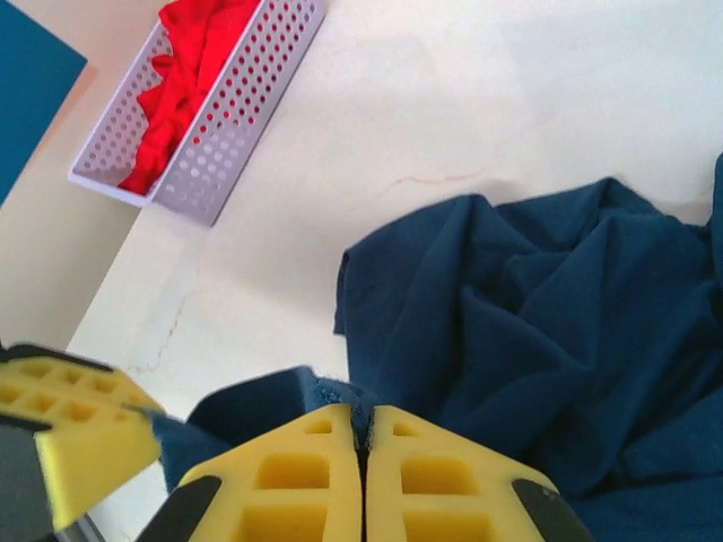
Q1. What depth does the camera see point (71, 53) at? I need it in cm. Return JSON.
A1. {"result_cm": 57.0}

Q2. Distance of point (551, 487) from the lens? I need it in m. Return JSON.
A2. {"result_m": 0.063}

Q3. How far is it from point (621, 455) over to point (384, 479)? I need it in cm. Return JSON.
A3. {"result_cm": 19.4}

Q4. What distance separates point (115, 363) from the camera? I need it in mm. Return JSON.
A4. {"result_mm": 515}

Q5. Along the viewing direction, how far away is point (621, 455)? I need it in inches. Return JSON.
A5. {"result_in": 8.1}

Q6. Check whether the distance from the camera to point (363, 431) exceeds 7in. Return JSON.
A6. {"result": false}

